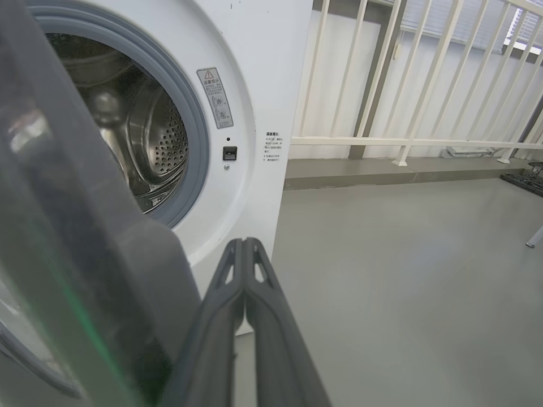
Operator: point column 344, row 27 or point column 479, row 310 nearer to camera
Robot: point column 479, row 310
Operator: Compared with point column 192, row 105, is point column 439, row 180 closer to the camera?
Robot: no
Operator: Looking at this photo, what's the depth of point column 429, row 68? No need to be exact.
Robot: ~1.3 metres
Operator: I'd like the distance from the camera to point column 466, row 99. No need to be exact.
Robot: ~1.4 metres
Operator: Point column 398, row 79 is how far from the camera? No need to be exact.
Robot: ~1.3 metres
